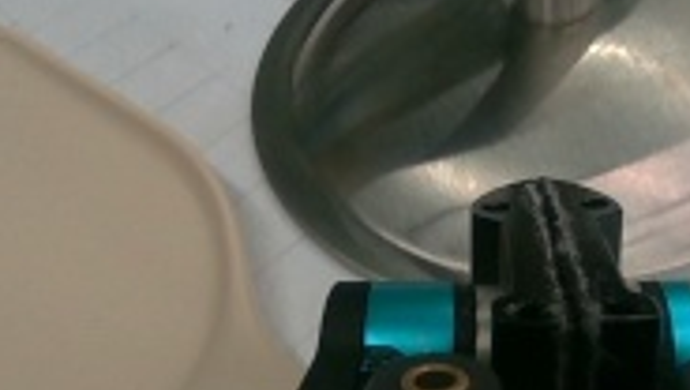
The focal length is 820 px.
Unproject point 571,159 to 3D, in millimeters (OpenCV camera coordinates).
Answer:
(47, -7, 164)

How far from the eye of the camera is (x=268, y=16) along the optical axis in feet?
0.750

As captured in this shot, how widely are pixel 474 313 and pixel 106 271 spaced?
116 mm

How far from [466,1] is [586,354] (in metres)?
0.151

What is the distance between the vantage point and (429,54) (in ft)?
0.649

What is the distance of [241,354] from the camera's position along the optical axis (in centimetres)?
15.9

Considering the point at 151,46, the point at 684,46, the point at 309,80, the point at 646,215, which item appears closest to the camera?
the point at 646,215

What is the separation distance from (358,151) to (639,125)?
0.061 meters

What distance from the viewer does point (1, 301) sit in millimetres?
178

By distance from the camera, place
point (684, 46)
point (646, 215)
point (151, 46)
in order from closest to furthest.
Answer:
point (646, 215), point (684, 46), point (151, 46)

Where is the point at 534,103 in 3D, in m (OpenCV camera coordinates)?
(0.042, -0.020, 0.176)

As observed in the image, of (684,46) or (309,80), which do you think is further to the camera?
(309,80)

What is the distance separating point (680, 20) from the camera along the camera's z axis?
18.5cm

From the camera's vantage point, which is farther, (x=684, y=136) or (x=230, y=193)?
(x=230, y=193)

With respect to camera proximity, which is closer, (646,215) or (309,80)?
(646,215)

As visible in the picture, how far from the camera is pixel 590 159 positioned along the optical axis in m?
0.163

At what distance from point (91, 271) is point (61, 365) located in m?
0.022

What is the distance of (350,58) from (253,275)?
0.209 feet

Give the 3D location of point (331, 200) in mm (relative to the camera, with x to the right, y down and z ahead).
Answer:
(-2, 1, 177)

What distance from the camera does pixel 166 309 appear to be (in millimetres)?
169

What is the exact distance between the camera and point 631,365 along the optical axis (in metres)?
0.070

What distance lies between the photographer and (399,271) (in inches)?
6.34

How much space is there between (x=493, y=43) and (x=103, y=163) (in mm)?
96
